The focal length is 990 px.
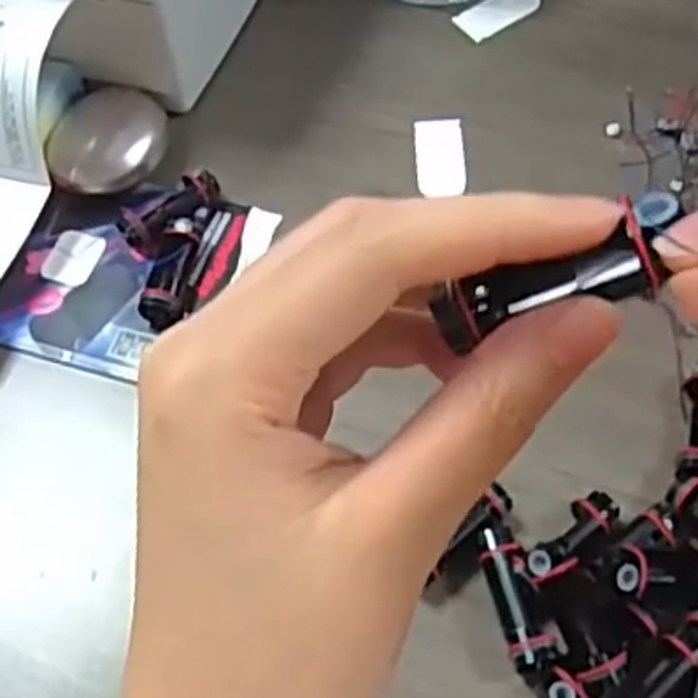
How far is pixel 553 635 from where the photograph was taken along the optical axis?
35.4cm

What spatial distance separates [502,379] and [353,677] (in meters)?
0.058

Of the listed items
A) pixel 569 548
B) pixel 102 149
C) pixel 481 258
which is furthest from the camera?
pixel 102 149

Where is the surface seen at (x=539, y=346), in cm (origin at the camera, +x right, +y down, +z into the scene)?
(3.4, -0.1, 17.6)

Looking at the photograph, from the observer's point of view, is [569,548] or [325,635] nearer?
[325,635]

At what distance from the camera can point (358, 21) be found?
529 millimetres

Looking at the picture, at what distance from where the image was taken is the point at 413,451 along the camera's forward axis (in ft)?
0.577

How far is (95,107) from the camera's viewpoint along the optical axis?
18.78 inches

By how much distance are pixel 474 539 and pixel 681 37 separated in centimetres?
29.6

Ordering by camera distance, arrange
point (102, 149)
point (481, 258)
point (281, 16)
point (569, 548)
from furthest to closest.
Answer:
point (281, 16)
point (102, 149)
point (569, 548)
point (481, 258)

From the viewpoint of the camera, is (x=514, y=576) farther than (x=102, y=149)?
No

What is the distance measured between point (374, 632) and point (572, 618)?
0.192 metres

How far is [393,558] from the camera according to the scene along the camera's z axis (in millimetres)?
175

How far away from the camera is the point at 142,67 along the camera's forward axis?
0.468 meters

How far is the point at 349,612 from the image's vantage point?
6.84 inches

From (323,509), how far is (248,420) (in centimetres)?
2.2

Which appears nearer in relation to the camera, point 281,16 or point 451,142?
point 451,142

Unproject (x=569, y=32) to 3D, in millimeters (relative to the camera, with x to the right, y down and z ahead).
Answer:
(117, -168, 513)

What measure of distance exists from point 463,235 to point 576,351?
3.1 centimetres

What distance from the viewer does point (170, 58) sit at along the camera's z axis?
0.462 metres

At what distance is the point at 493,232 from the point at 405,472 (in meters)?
0.044

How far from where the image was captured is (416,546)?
17.7 cm

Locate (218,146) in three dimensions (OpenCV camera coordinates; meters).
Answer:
(-0.065, -0.101, 0.490)
